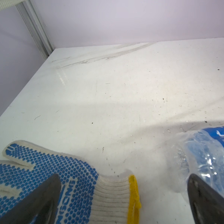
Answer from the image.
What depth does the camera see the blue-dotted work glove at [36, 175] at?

16.8 centimeters

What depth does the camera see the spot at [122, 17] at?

35.3 centimeters

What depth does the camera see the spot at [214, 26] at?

32.7 centimeters

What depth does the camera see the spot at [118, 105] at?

22.2 centimeters

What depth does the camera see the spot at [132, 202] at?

12.3 centimeters

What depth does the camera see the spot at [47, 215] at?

8.6 centimeters

